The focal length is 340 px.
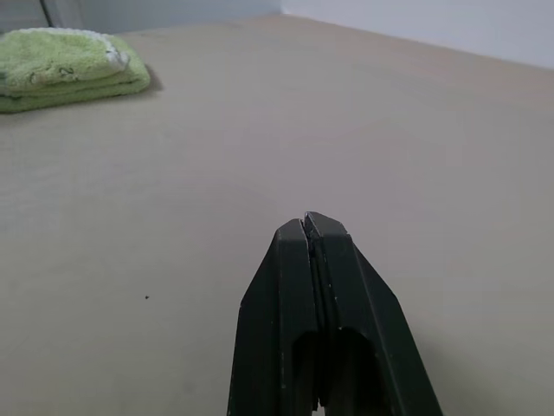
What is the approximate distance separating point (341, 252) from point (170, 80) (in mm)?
418

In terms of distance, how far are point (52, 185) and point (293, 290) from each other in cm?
23.9

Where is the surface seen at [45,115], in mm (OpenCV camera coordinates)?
(-233, -94, 345)

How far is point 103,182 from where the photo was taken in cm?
24.1

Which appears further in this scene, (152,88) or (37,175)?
(152,88)

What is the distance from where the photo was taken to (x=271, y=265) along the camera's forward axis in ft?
0.241

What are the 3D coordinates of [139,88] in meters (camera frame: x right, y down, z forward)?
(-0.153, -0.136, 0.391)

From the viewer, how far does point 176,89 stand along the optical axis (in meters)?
0.401

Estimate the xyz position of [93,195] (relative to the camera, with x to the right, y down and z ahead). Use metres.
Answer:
(-0.121, -0.008, 0.228)

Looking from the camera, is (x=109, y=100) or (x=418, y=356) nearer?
(x=418, y=356)

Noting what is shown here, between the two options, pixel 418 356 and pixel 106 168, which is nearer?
pixel 418 356

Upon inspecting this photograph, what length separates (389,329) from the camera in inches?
2.39

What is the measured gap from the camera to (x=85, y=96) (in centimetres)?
36.8

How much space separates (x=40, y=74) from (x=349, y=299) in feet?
1.316

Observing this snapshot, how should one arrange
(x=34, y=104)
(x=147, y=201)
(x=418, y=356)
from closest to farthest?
1. (x=418, y=356)
2. (x=147, y=201)
3. (x=34, y=104)

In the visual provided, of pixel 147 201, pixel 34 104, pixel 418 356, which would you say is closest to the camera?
pixel 418 356

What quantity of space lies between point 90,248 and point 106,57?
261 millimetres

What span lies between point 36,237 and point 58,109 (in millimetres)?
214

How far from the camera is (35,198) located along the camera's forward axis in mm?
229

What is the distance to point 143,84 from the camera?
1.283 feet

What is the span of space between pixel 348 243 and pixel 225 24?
84.8 cm

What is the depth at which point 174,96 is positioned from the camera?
15.08 inches

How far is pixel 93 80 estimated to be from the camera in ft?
1.192
